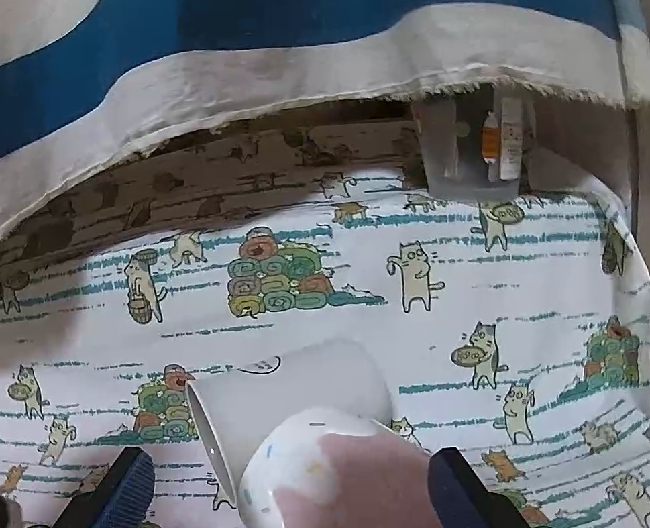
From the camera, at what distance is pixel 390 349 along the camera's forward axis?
0.983 ft

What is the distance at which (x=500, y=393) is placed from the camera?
0.292m

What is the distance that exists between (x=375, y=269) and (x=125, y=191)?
0.289m

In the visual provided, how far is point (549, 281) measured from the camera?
0.294 m

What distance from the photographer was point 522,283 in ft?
0.959

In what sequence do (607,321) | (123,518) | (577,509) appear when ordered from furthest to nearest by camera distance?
(607,321), (577,509), (123,518)

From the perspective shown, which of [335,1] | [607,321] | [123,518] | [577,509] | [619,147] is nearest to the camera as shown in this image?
[123,518]

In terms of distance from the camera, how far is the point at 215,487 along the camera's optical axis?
0.776 ft

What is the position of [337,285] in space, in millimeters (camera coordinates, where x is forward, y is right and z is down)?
(293, 9, 15)

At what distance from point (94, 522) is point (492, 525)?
8.7 centimetres

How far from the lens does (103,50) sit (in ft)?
0.651

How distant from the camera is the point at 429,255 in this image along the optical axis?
291mm

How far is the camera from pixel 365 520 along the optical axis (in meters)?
0.125

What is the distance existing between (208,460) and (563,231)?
32.5 cm

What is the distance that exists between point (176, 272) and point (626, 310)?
1.217ft

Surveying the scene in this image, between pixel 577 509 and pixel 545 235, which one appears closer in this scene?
pixel 577 509

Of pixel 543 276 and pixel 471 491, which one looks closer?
pixel 471 491

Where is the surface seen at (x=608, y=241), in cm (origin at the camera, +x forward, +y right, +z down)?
(29.7, 24.5, -3.1)

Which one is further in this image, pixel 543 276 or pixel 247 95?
pixel 543 276

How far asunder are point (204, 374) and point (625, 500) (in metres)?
0.318

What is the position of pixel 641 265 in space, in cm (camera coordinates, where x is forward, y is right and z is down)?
(26.2, 25.6, -1.3)

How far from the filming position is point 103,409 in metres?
0.299

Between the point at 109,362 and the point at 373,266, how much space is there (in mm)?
222
